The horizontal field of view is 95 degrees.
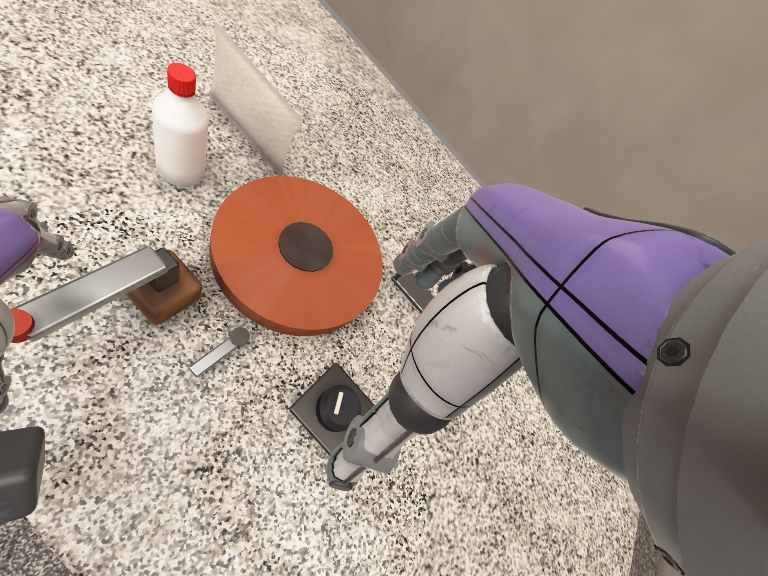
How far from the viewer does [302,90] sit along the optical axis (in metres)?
0.767

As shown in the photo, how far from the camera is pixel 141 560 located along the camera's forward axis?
368 mm

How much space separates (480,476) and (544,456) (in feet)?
0.550

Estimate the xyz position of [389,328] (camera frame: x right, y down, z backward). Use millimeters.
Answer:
(10, 72, -628)

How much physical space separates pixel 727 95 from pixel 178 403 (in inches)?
84.98

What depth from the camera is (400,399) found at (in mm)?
109

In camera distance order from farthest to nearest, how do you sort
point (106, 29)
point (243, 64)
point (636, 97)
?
point (636, 97) > point (106, 29) > point (243, 64)

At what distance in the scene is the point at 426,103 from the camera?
7.293 feet

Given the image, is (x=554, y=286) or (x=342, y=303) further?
(x=342, y=303)

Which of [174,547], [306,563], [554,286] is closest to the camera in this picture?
[554,286]

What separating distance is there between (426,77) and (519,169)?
0.793 m

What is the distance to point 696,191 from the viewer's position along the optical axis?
1.668m

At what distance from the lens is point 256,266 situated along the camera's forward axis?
1.705 ft

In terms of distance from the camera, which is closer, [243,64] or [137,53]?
[243,64]

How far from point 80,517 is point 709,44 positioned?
226.0cm

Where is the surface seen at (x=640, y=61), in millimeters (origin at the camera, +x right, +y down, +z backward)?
(1124, -993, -1544)

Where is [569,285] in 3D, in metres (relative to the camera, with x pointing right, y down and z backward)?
(0.035, 0.000, -0.066)

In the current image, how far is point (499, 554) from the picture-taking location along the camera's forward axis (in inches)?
21.90

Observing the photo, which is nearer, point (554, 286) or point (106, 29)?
point (554, 286)

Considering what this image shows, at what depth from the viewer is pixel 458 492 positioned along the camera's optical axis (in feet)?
1.855

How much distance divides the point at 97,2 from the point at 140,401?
2.271 ft

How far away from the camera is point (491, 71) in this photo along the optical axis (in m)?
1.910

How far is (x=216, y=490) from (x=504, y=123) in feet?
7.127
